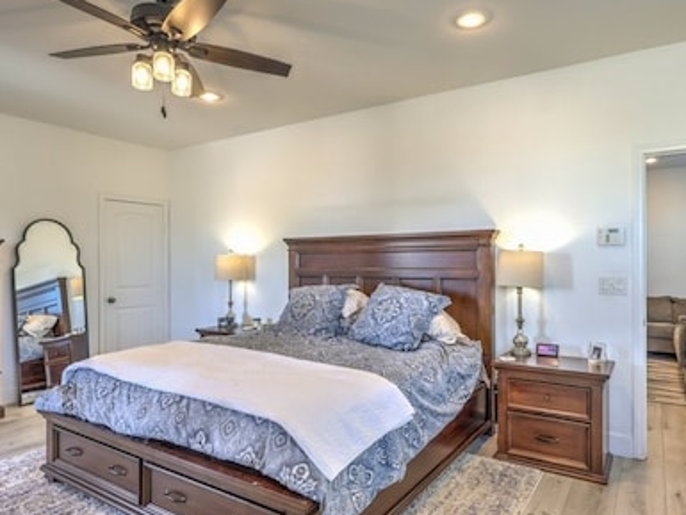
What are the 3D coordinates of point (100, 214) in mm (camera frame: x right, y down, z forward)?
(-2572, -455, 5338)

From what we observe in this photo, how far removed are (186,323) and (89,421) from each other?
3.18 metres

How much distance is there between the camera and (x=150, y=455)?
236 cm

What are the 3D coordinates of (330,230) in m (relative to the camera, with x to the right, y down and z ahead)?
(-0.11, -0.25, 4.61)

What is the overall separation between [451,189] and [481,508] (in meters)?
2.33

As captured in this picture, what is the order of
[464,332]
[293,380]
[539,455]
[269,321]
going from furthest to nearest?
[269,321], [464,332], [539,455], [293,380]

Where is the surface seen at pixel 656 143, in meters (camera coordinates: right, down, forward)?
(2.04, -0.74, 3.03)

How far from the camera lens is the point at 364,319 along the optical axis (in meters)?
3.44

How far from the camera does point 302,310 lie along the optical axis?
3.83m

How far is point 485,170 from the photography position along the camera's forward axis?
371cm

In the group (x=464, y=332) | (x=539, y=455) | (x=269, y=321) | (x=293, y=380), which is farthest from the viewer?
(x=269, y=321)

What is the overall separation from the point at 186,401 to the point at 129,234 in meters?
3.84

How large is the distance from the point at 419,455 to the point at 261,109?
10.5 ft

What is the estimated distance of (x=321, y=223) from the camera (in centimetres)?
467

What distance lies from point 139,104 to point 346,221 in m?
2.03

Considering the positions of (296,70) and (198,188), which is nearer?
(296,70)

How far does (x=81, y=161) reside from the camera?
203 inches

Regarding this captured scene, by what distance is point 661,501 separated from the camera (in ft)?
8.30

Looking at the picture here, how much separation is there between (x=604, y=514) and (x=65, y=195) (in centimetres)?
530

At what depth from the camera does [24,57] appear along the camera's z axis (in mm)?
3326

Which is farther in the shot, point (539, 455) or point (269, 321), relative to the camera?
point (269, 321)

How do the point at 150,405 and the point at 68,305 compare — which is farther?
the point at 68,305

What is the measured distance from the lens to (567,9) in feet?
8.45
